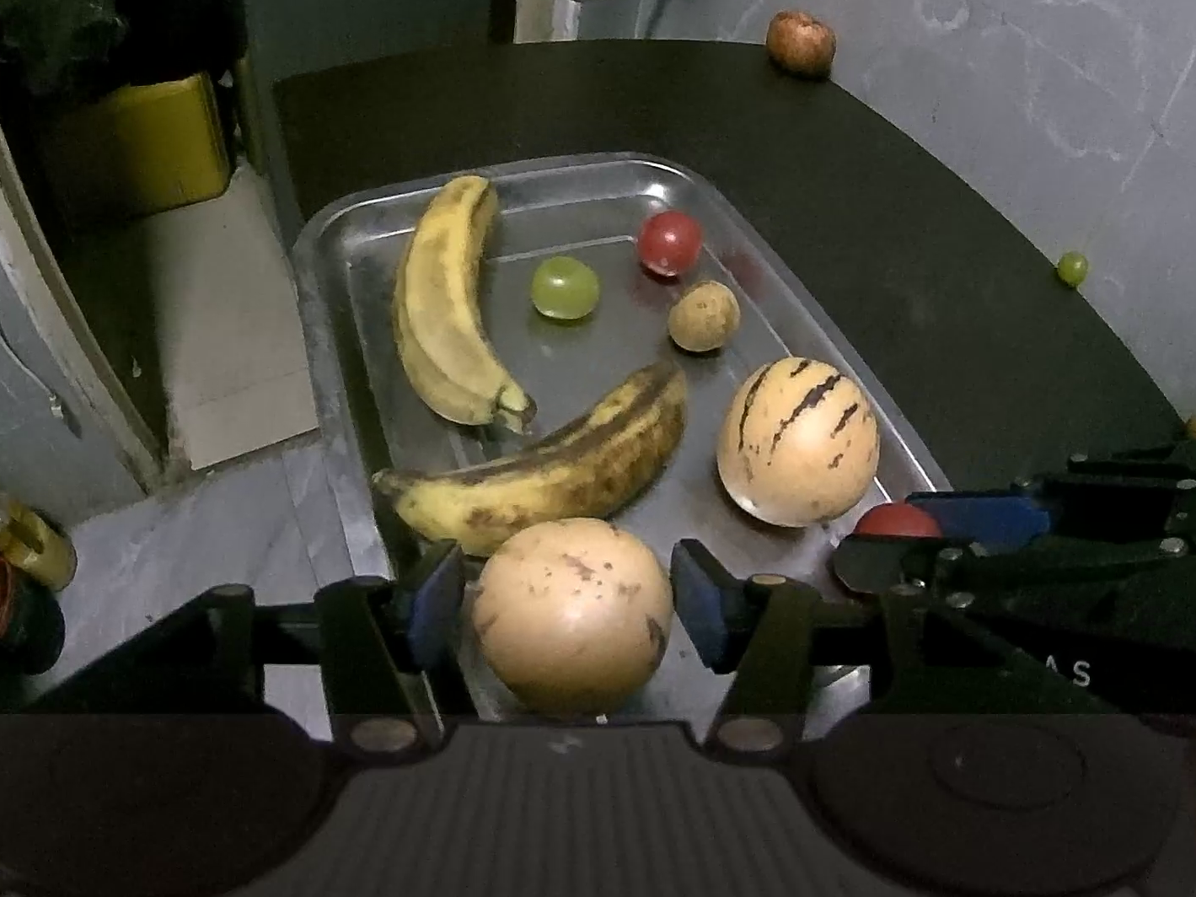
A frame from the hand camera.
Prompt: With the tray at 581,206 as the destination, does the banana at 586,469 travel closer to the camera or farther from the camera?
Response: farther

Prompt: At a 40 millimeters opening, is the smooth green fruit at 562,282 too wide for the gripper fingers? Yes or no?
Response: no

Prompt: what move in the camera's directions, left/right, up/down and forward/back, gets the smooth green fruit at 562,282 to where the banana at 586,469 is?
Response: 8 millimeters right, then 66 millimeters down, then 64 millimeters back

